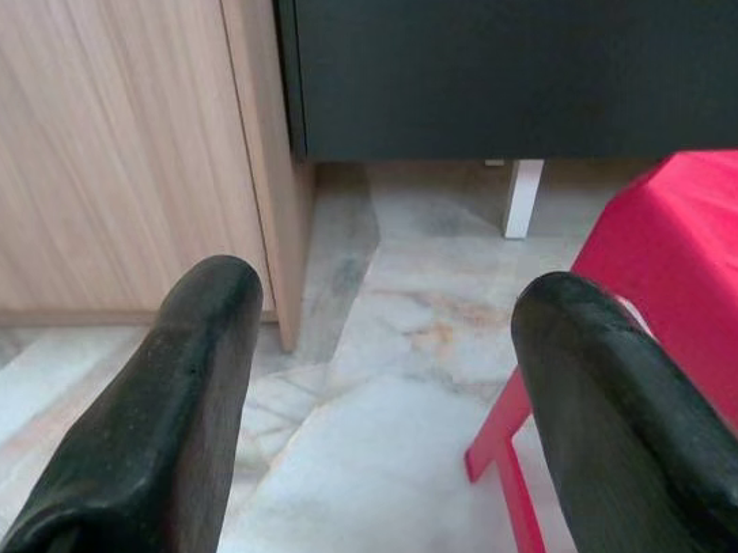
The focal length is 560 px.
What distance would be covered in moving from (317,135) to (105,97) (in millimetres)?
278

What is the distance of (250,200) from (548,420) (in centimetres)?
54.0

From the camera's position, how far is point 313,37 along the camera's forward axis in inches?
25.07

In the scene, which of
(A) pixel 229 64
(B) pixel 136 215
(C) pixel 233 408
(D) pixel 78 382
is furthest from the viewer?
(D) pixel 78 382

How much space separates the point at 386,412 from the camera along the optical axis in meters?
0.716

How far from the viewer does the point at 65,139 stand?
547 mm

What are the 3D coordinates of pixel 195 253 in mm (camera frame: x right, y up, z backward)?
(-209, 27, -653)

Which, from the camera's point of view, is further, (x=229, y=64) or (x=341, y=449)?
(x=341, y=449)

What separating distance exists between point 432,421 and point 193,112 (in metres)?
0.463

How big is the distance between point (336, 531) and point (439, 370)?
259mm

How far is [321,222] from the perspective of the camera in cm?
99.7

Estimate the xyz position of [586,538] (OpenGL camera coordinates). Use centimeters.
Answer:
(3.1, -3.8, -7.9)

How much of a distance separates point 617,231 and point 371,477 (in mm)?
432

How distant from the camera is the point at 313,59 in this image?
2.146 feet

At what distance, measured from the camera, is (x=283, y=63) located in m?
0.660

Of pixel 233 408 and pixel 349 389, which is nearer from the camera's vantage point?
pixel 233 408

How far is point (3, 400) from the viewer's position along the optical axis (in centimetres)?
71.7

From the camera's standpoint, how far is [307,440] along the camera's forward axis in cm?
68.4

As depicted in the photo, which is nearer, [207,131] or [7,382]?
[207,131]

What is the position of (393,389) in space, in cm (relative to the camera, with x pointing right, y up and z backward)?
(3.2, -15.3, -74.2)

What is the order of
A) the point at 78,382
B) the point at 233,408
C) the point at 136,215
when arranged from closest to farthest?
1. the point at 233,408
2. the point at 136,215
3. the point at 78,382

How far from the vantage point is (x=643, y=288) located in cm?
31.6

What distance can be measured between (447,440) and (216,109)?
0.469 metres
